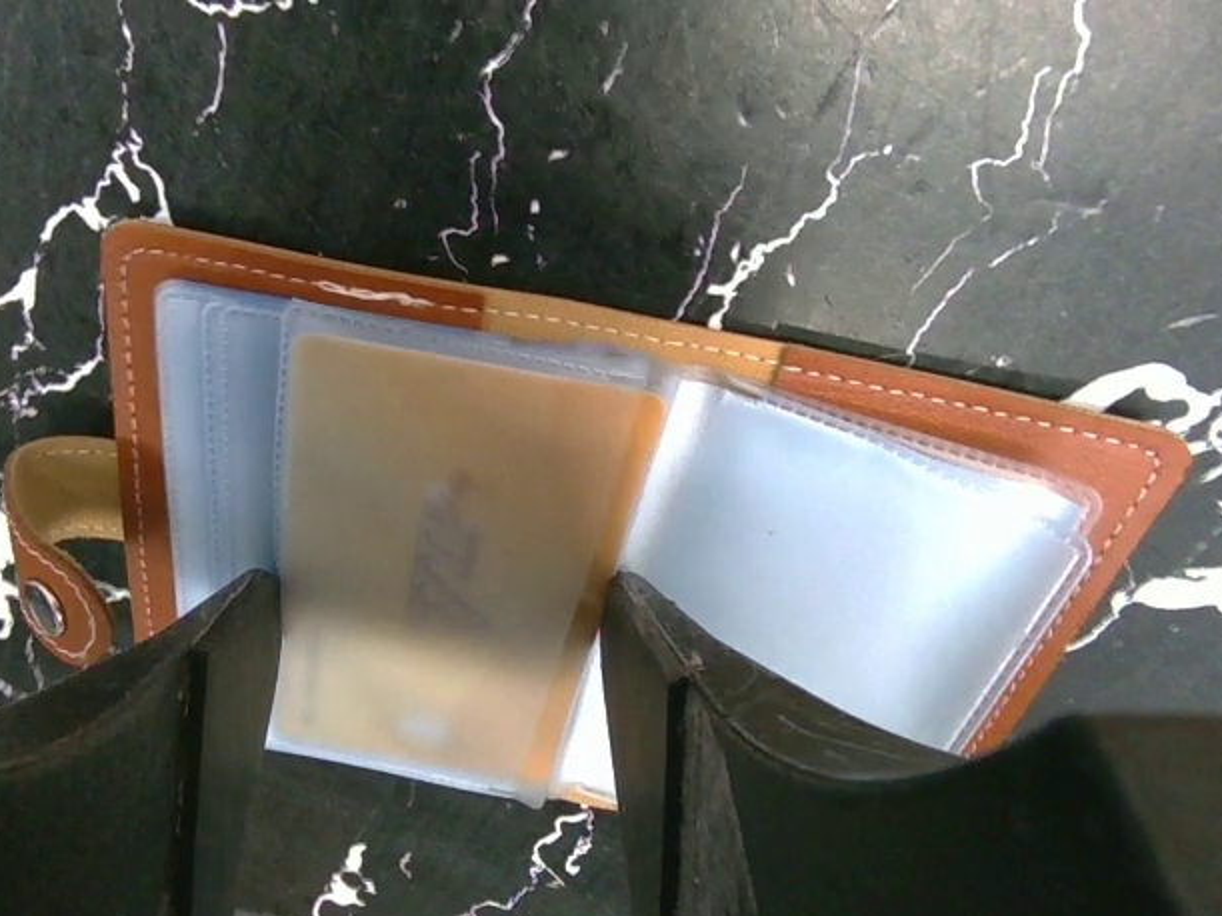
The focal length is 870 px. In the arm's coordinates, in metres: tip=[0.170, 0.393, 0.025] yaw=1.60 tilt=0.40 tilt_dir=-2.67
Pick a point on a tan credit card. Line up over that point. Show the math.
Tan credit card: pixel (463, 461)
Spot straight below the gripper: (439, 591)
Offset right in the image ≈ 0.006 m
Offset up in the image ≈ 0.029 m
Image right, in the arm's axes = (cos(yaw), sin(yaw)) = (cos(1.60), sin(1.60)) = (-0.029, 1.000)
Image up, in the arm's axes = (-sin(yaw), cos(yaw)) = (-1.000, -0.029)
Move = offset right * image right + offset up * image up = 0.006 * (-0.029, 1.000) + 0.029 * (-1.000, -0.029) = (-0.029, 0.005) m
Target = tip + move = (0.170, 0.393) + (-0.029, 0.005) = (0.141, 0.398) m
Length of the move = sqrt((-0.029)^2 + 0.005^2) = 0.029 m
Lined up already (within 0.02 m)? 0.029 >= 0.02, so no
